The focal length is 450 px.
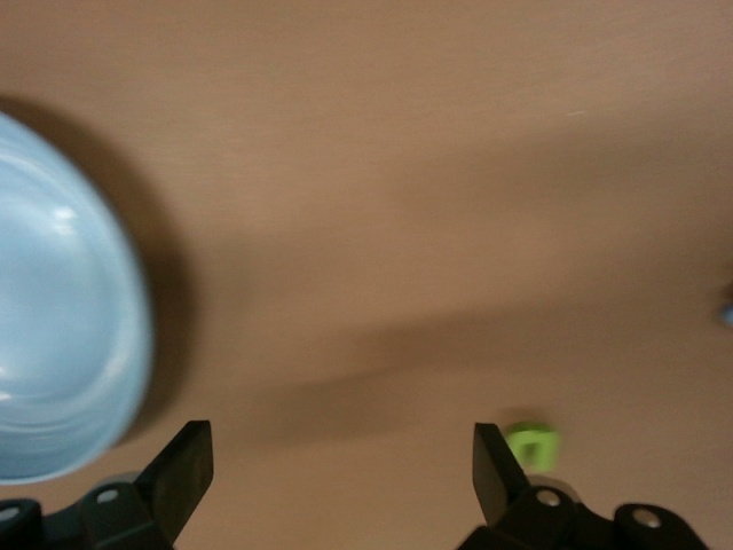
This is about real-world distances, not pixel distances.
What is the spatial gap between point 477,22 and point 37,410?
295 mm

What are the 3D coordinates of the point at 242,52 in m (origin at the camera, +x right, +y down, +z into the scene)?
(-0.056, -0.100, 0.193)

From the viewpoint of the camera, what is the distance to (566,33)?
0.181 m

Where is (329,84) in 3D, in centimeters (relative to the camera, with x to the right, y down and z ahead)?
(-1.8, -8.6, 19.3)

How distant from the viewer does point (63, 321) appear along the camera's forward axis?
22.8 centimetres

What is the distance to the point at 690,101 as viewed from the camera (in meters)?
0.184

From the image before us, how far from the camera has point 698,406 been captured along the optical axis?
0.217m

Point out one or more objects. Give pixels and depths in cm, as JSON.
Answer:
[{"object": "blue plate", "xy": [57, 343], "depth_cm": 23.2}, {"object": "small green letter", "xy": [531, 446], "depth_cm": 22.5}]

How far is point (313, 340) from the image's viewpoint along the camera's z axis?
0.225 metres

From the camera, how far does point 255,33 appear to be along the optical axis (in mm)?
190

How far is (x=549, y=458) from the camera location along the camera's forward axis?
22.6 centimetres

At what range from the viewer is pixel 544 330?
0.214 meters

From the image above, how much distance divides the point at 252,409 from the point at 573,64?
0.224 meters

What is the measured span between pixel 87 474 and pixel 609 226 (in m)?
0.315

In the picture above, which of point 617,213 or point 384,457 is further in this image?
point 384,457

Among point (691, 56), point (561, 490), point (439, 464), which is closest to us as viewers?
point (561, 490)

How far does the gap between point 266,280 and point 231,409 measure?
77 millimetres

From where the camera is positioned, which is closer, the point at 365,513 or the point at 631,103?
the point at 631,103
